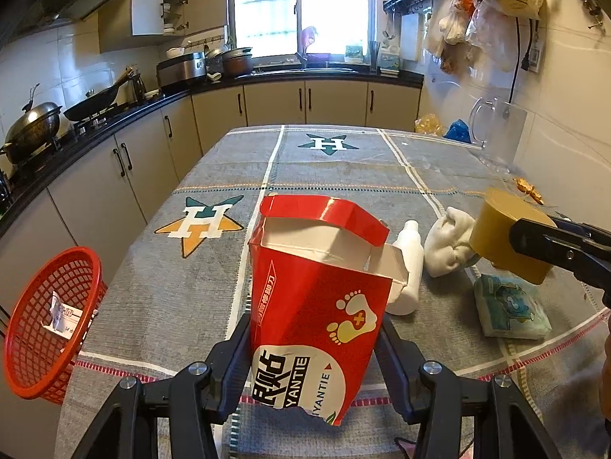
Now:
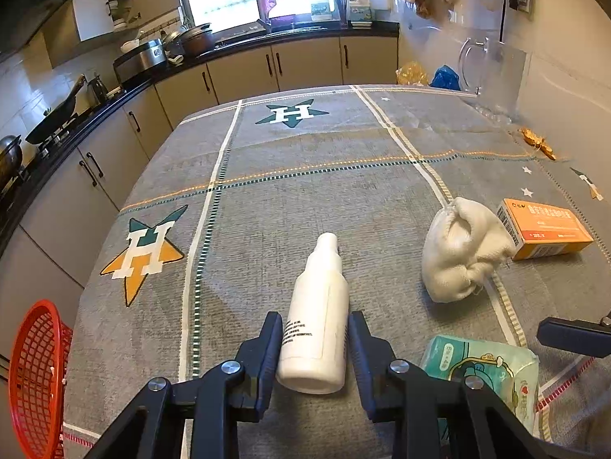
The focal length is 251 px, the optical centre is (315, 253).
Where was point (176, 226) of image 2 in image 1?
[234, 208]
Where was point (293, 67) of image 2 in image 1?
[322, 104]
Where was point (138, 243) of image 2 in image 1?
[196, 216]
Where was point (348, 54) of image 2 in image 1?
[374, 99]
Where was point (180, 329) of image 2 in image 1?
[236, 277]
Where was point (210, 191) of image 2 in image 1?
[263, 189]
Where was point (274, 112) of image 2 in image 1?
[314, 140]
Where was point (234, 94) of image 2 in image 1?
[266, 120]
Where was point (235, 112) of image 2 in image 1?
[279, 134]
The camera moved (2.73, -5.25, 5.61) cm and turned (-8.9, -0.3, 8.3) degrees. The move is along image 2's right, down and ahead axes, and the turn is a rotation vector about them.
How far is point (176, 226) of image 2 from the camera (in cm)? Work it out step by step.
In image 1: (234, 208)
Lens distortion: too large to triangulate
Estimated depth ≈ 20.0 cm
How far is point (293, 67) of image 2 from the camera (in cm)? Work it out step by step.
In image 1: (322, 104)
Lens distortion: too large to triangulate
Estimated depth ≈ 109.3 cm
